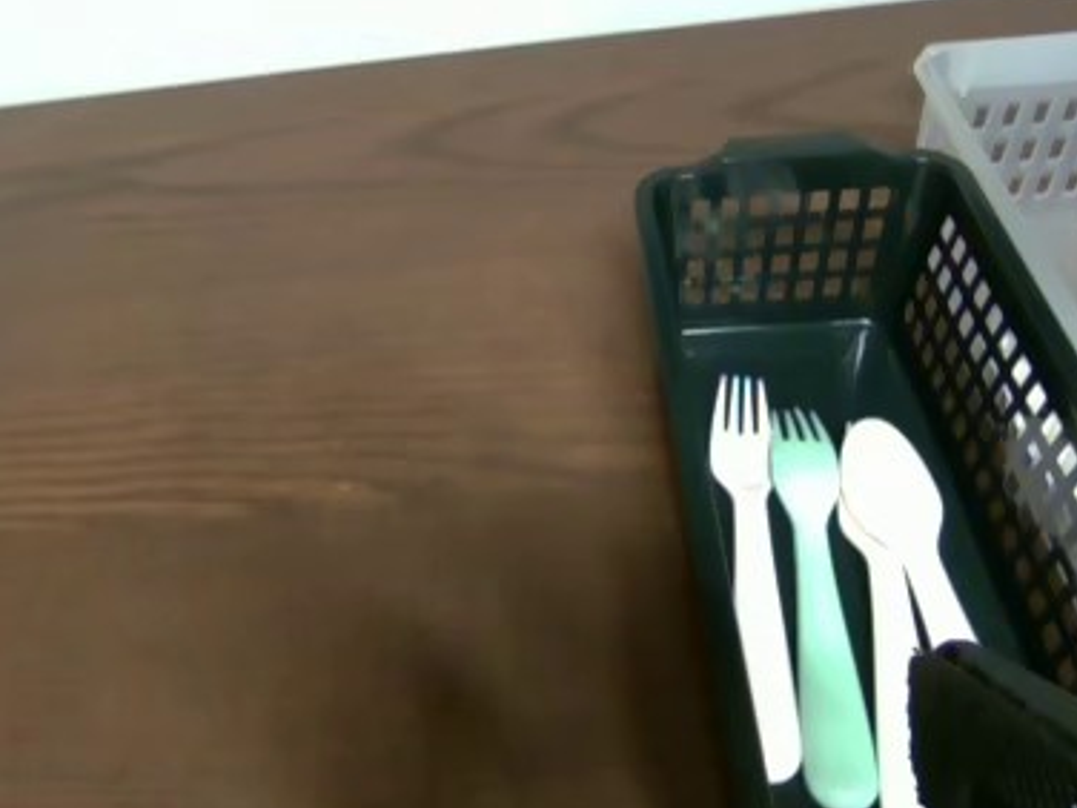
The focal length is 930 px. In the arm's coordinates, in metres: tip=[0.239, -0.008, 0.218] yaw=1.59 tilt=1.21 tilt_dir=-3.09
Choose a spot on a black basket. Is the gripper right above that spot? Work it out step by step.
Black basket: at (797, 219)
Where the gripper would land: below the picture
Offset right in the picture ≈ 0.125 m
Offset up in the picture ≈ 0.263 m
Picture right, in the arm's axes = (cos(yaw), sin(yaw)) = (cos(1.59), sin(1.59)) = (-0.019, 1.000)
Picture up, in the arm's axes = (-sin(yaw), cos(yaw)) = (-1.000, -0.019)
Move = offset right * picture right + offset up * picture up = 0.125 * (-0.019, 1.000) + 0.263 * (-1.000, -0.019) = (-0.265, 0.120) m
Target = tip + move = (0.239, -0.008) + (-0.265, 0.120) = (-0.026, 0.112) m
Length of the move = sqrt((-0.265)^2 + 0.120^2) = 0.291 m
Lined up (within 0.02 m)? 0.291 >= 0.02, so no
